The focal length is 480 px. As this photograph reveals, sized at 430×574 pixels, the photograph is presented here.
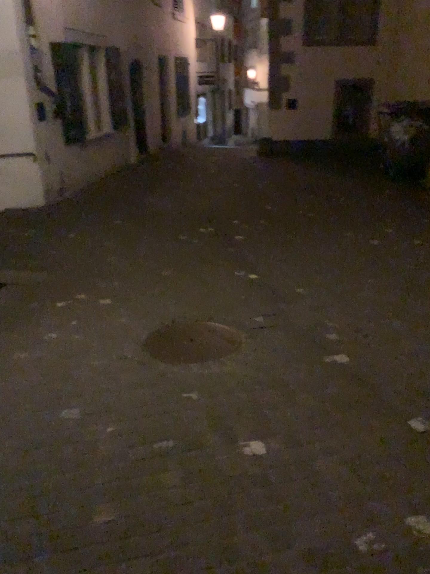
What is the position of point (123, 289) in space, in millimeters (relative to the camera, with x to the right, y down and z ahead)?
(-872, 82, 4586)

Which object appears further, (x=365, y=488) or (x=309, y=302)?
(x=309, y=302)

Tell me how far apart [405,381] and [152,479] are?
1593 mm

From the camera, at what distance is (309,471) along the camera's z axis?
2.06 meters

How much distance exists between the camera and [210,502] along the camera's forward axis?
1885 millimetres

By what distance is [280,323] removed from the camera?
3.67 metres

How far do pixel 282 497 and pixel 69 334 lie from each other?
2.25 metres

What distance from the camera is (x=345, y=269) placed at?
4730 millimetres

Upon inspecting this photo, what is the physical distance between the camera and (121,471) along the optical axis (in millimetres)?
2072

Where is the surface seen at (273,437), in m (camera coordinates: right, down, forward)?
(0.28, 0.75, 2.30)

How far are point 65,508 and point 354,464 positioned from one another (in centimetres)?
122

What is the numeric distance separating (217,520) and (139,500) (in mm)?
331

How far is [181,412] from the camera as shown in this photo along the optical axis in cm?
252

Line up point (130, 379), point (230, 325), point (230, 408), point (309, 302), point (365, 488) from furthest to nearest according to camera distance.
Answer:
point (309, 302), point (230, 325), point (130, 379), point (230, 408), point (365, 488)

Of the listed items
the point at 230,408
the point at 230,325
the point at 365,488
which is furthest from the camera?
the point at 230,325

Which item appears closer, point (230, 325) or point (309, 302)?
point (230, 325)

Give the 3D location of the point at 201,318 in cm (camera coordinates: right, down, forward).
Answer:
(-10, 30, 383)

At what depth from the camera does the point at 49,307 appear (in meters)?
4.25

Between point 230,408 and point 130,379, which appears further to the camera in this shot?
point 130,379

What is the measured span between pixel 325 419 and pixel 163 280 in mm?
2663

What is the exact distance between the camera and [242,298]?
4211 millimetres

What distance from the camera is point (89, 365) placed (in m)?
3.09

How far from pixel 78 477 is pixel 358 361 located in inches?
71.9
